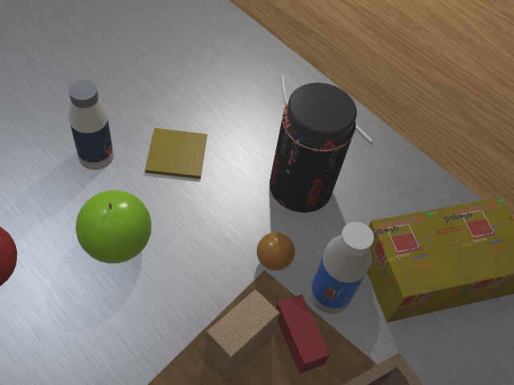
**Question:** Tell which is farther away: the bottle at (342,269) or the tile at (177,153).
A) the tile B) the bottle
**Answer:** A)

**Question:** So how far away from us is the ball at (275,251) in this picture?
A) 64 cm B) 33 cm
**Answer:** A)

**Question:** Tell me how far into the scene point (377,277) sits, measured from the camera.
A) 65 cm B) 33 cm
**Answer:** A)

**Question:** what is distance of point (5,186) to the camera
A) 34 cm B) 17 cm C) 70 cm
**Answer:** C)

